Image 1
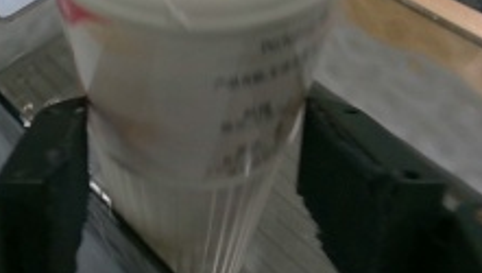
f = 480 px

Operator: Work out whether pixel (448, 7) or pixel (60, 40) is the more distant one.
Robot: pixel (448, 7)
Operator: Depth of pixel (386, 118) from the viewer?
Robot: approximately 26.3cm
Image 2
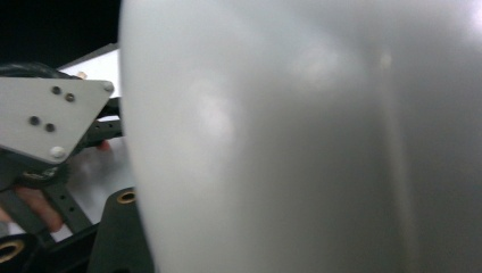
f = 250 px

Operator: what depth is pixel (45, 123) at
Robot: approximately 13.4cm
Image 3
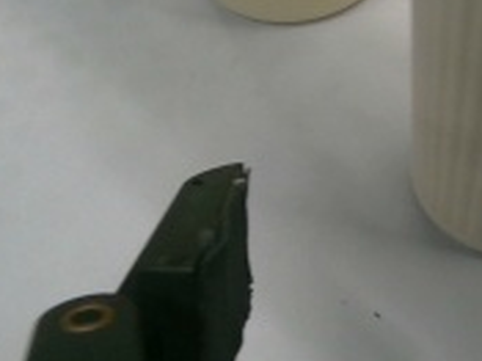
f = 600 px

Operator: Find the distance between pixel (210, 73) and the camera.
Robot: approximately 21.7cm
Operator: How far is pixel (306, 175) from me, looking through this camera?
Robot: approximately 18.5cm
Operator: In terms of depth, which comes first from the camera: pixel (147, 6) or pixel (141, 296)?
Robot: pixel (141, 296)
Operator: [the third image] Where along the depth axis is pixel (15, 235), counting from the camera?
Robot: approximately 20.0cm
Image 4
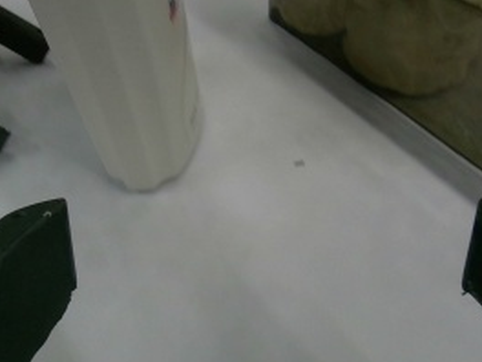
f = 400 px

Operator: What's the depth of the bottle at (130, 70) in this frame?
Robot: approximately 15.9cm
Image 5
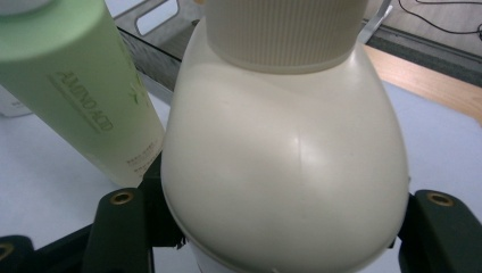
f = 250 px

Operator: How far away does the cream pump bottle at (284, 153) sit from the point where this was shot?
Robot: approximately 6.0cm
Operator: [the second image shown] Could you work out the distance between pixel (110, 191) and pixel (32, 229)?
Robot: approximately 8.3cm
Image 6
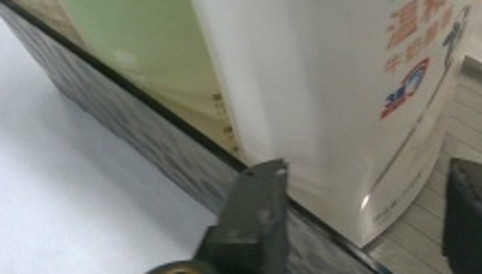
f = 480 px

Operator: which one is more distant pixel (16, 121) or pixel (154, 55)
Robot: pixel (16, 121)
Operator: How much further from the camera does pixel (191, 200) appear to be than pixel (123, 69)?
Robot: approximately 5.7cm
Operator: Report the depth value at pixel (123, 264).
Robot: approximately 21.1cm
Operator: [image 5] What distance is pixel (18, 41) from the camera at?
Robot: approximately 12.5cm
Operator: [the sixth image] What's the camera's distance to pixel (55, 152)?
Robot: approximately 25.4cm
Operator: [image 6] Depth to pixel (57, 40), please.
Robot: approximately 18.4cm
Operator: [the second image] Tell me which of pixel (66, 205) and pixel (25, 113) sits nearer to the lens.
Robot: pixel (25, 113)
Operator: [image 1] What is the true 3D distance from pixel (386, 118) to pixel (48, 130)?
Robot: approximately 21.1cm
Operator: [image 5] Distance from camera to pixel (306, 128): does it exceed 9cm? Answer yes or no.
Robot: no
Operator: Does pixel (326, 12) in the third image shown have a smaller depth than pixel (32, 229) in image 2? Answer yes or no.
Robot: no
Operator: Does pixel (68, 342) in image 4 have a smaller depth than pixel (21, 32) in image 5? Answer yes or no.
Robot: no
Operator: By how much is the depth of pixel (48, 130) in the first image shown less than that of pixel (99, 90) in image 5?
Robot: 7.7cm
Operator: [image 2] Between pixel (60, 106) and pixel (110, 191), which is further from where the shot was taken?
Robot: pixel (110, 191)
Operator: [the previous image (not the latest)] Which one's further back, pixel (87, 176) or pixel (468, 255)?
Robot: pixel (87, 176)
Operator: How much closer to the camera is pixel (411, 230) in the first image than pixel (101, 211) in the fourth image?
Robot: 13.2cm
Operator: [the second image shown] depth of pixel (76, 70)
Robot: approximately 32.2cm
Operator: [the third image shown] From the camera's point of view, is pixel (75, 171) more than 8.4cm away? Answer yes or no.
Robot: yes
